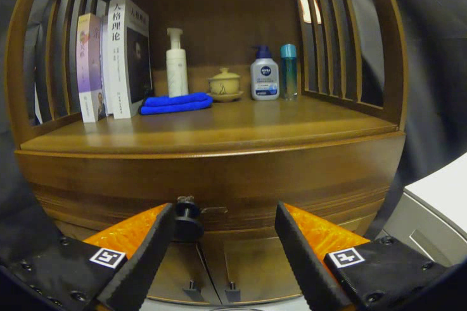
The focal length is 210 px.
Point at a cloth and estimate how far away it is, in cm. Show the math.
Pixel: (180, 105)
Endpoints: (141, 106), (211, 100)
Apparent size = √((211 - 141)² + (106 - 100)²) = 70 px
Actual size ≈ 13.1 cm
Depth = focal length × actual size / apparent size = 210 × 13.1 / 70 = 39.3 cm
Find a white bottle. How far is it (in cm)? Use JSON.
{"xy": [175, 54], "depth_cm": 39.8}
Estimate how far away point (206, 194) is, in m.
0.199
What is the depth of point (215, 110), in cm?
36.1
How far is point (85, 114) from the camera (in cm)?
31.4
